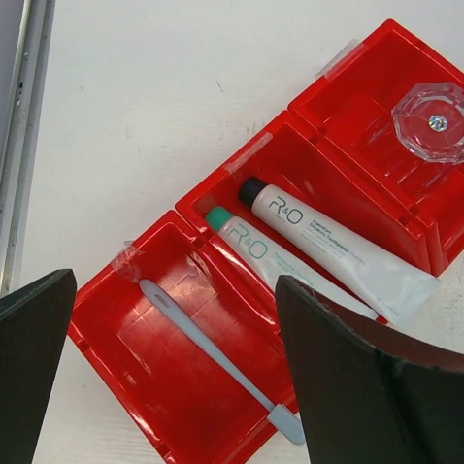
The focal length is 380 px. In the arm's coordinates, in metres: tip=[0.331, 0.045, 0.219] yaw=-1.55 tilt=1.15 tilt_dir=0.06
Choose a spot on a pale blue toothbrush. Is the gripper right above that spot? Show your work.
Pale blue toothbrush: at (213, 354)
Spot straight below the gripper: (200, 313)
Error right in the picture ≈ 0.012 m
Error up in the picture ≈ -0.034 m
Picture right, in the arm's axes = (cos(yaw), sin(yaw)) = (cos(-1.55), sin(-1.55)) = (0.021, -1.000)
Picture up, in the arm's axes = (-sin(yaw), cos(yaw)) = (1.000, 0.021)
Move = error right × picture right + error up × picture up = 0.012 × (0.021, -1.000) + (-0.034) × (1.000, 0.021) = (-0.034, -0.013) m
Target = tip + move = (0.331, 0.045) + (-0.034, -0.013) = (0.297, 0.032) m
Length of the move = √((-0.034)² + (-0.013)²) = 0.036 m
Lined up (within 0.02 m)? 0.036 ≥ 0.02, so no
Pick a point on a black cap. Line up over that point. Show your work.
Black cap: at (251, 190)
Spot straight below the gripper: (200, 313)
Error right in the picture ≈ 0.046 m
Error up in the picture ≈ 0.103 m
Picture right, in the arm's axes = (cos(yaw), sin(yaw)) = (cos(-1.55), sin(-1.55)) = (0.021, -1.000)
Picture up, in the arm's axes = (-sin(yaw), cos(yaw)) = (1.000, 0.021)
Move = error right × picture right + error up × picture up = 0.046 × (0.021, -1.000) + 0.103 × (1.000, 0.021) = (0.104, -0.044) m
Target = tip + move = (0.331, 0.045) + (0.104, -0.044) = (0.435, 0.001) m
Length of the move = √(0.104² + (-0.044)²) = 0.113 m
Already lined up (within 0.02 m)? 0.113 ≥ 0.02, so no
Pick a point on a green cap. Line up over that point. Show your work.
Green cap: at (217, 217)
Spot straight below the gripper: (200, 313)
Error right in the picture ≈ 0.017 m
Error up in the picture ≈ 0.080 m
Picture right, in the arm's axes = (cos(yaw), sin(yaw)) = (cos(-1.55), sin(-1.55)) = (0.021, -1.000)
Picture up, in the arm's axes = (-sin(yaw), cos(yaw)) = (1.000, 0.021)
Move = error right × picture right + error up × picture up = 0.017 × (0.021, -1.000) + 0.080 × (1.000, 0.021) = (0.080, -0.015) m
Target = tip + move = (0.331, 0.045) + (0.080, -0.015) = (0.411, 0.030) m
Length of the move = √(0.080² + (-0.015)²) = 0.081 m
Already lined up (within 0.02 m)? 0.081 ≥ 0.02, so no
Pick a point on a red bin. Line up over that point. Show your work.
Red bin: at (170, 418)
Spot straight below the gripper: (200, 313)
Error right in the picture ≈ -0.022 m
Error up in the picture ≈ -0.084 m
Picture right, in the arm's axes = (cos(yaw), sin(yaw)) = (cos(-1.55), sin(-1.55)) = (0.021, -1.000)
Picture up, in the arm's axes = (-sin(yaw), cos(yaw)) = (1.000, 0.021)
Move = error right × picture right + error up × picture up = -0.022 × (0.021, -1.000) + (-0.084) × (1.000, 0.021) = (-0.084, 0.020) m
Target = tip + move = (0.331, 0.045) + (-0.084, 0.020) = (0.247, 0.065) m
Length of the move = √((-0.084)² + 0.020²) = 0.086 m
Already lined up (within 0.02 m)? 0.086 ≥ 0.02, so no
